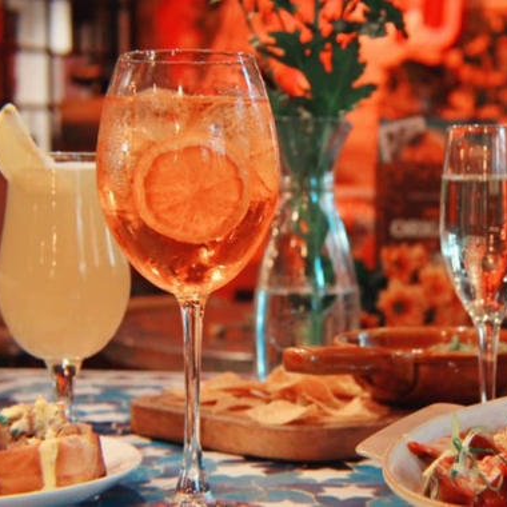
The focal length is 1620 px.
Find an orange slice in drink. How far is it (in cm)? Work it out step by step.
Location: (191, 190)
Edges: (134, 180), (248, 199)
Size in pixels = sqrt((248 - 134)^2 + (199 - 180)^2) = 116 px
Physical size: about 7.2 cm
Distance from the camera = focal length * physical size / size in pixels = 1620 * 7.2 / 116 = 100.6 cm
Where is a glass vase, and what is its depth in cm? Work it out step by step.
Location: (306, 250)
Edges: (279, 364), (316, 119)
Size in pixels = sqrt((316 - 279)^2 + (364 - 119)^2) = 248 px
Physical size: about 21.2 cm
Distance from the camera = focal length * physical size / size in pixels = 1620 * 21.2 / 248 = 138.5 cm
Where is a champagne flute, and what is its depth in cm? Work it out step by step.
Location: (487, 228)
Edges: (487, 124), (487, 399)
Size in pixels = 399 - 124 = 275 px
Physical size: about 19.4 cm
Distance from the camera = focal length * physical size / size in pixels = 1620 * 19.4 / 275 = 114.3 cm
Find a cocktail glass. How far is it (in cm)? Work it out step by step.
Location: (60, 267)
Edges: (50, 155), (71, 416)
Size in pixels = sqrt((71 - 50)^2 + (416 - 155)^2) = 262 px
Physical size: about 19.5 cm
Distance from the camera = focal length * physical size / size in pixels = 1620 * 19.5 / 262 = 120.6 cm
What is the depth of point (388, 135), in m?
1.89
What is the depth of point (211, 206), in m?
1.00
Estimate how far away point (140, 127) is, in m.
1.00
